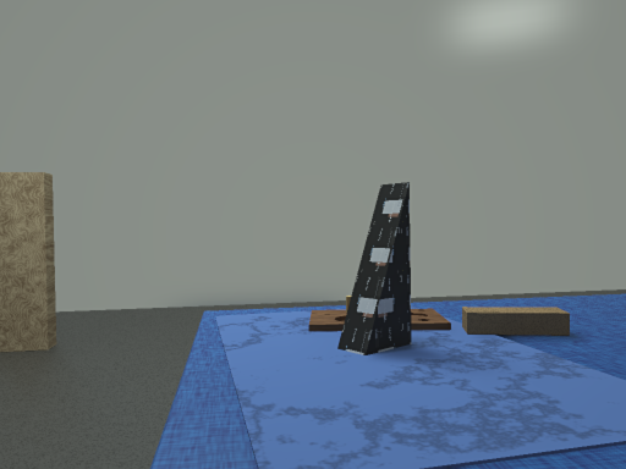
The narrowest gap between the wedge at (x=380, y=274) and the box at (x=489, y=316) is 8.9 cm.
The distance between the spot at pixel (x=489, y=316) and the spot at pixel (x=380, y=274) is 16.4 cm.
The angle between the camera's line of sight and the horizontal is 1°.
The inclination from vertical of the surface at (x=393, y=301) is 0°.
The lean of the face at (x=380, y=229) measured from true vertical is 22°.
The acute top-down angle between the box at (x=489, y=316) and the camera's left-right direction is 8°.
